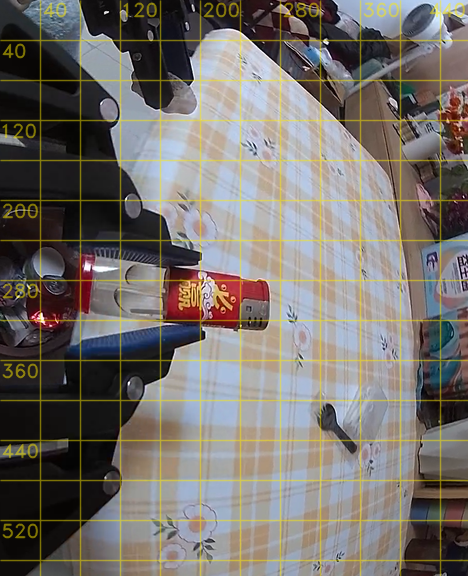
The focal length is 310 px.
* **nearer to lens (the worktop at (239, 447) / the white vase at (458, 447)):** the worktop
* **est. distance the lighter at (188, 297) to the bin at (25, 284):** 21.6 in
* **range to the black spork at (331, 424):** 13.4 in
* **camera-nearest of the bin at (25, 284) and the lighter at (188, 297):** the lighter
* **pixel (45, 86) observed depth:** 1.8 in
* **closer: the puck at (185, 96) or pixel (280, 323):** the puck at (185, 96)
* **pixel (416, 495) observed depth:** 18.4 in
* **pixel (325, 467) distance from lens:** 12.5 in
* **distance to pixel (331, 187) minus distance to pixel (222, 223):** 7.0 in
